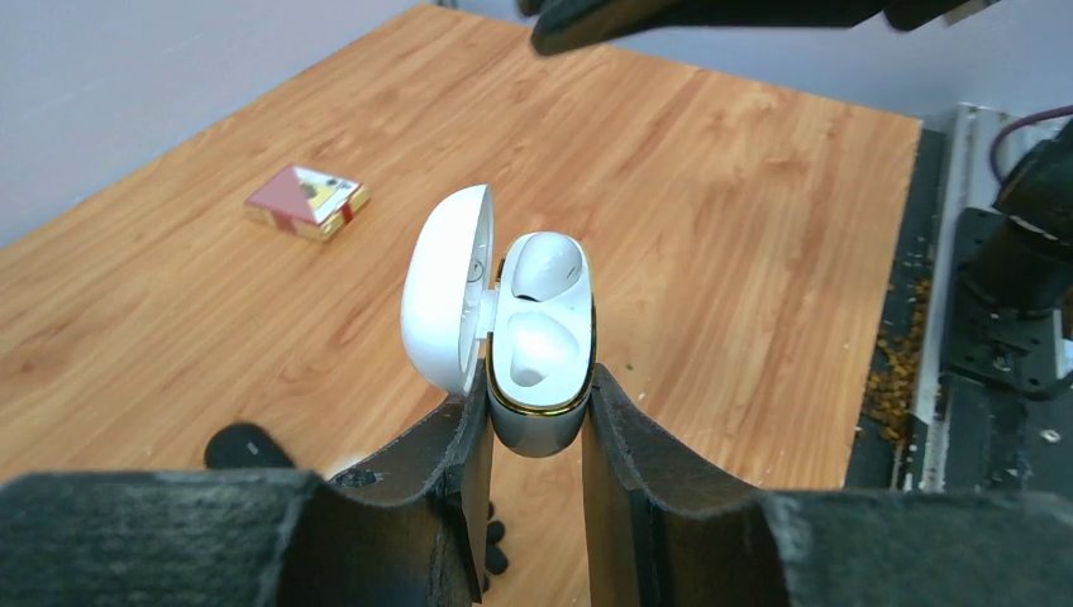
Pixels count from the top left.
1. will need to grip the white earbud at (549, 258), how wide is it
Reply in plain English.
0.6 in wide.
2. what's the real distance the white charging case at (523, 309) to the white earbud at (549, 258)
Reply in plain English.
About 0.6 in, straight-line.
